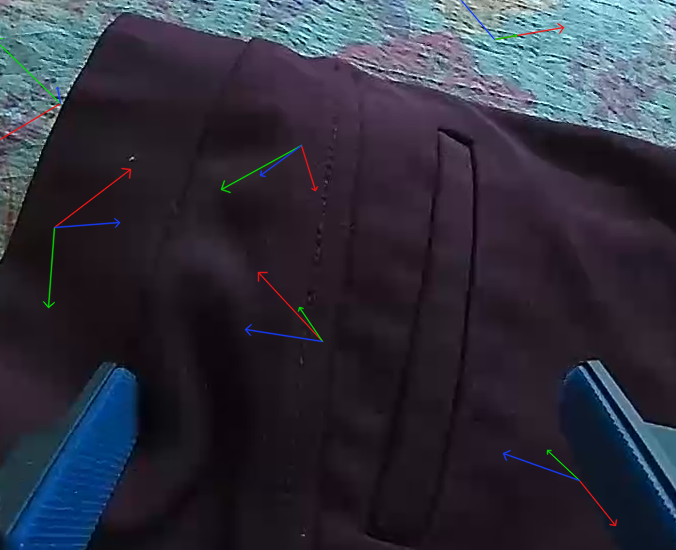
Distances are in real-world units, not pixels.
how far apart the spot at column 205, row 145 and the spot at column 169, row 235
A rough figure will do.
Approximately 1 inch
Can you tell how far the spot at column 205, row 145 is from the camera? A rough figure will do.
Approximately 6 inches
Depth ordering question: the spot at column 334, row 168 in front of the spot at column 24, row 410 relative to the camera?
No
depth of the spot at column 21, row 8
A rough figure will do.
Approximately 7 inches
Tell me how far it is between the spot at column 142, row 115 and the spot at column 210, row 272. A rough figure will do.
Approximately 2 inches
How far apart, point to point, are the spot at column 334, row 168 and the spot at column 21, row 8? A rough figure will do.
Approximately 5 inches
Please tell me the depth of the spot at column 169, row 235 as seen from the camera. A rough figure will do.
Approximately 5 inches
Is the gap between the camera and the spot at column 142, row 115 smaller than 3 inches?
No
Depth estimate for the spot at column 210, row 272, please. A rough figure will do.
Approximately 5 inches
